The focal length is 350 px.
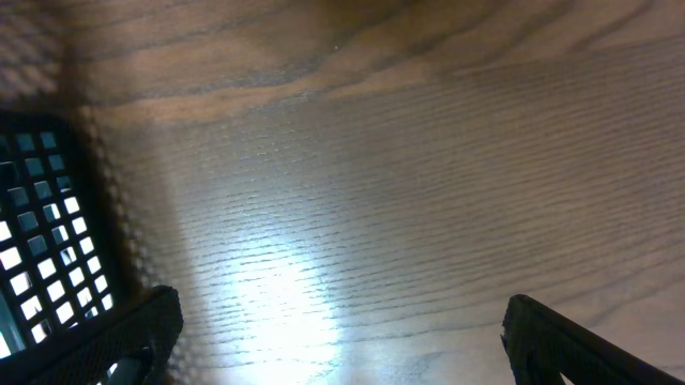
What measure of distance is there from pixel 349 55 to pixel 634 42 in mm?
160

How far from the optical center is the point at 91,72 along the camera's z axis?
7.93 inches

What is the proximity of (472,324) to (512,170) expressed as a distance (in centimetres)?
10.7

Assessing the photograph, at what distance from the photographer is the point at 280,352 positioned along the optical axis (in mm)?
240

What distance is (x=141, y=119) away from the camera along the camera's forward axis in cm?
20.7

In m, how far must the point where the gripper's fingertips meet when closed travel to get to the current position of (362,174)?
0.13

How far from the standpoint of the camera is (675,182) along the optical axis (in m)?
0.21

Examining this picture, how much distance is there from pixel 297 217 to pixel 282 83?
81mm

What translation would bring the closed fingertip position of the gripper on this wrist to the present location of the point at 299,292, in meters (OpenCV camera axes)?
(-0.026, 0.032, 0.135)

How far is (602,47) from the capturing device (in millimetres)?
194

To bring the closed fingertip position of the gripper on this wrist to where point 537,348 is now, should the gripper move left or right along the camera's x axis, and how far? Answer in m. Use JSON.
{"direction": "right", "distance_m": 0.046}

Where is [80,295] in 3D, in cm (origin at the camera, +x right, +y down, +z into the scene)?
(-14.0, 5.7, 18.6)

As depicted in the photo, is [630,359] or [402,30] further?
[402,30]

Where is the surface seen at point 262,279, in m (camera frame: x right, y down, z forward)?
(-0.050, 0.058, 0.229)

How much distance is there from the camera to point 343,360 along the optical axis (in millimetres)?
241

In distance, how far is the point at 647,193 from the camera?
21.2 cm

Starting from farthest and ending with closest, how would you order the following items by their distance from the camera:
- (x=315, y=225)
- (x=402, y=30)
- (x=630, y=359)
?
(x=315, y=225) → (x=402, y=30) → (x=630, y=359)

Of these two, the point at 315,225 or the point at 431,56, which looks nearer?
the point at 431,56

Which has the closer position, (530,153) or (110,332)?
(110,332)

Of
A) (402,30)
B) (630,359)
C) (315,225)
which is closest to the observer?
(630,359)

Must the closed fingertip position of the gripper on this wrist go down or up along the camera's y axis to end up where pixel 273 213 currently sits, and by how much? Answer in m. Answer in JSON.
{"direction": "up", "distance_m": 0.021}

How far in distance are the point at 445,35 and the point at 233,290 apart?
0.20 meters

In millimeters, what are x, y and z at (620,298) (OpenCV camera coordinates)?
(186, 72, 228)

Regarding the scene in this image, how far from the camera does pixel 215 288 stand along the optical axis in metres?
0.23

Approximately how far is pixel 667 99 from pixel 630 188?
0.05 meters

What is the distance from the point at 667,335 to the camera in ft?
0.76

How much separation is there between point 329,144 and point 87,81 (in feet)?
0.48
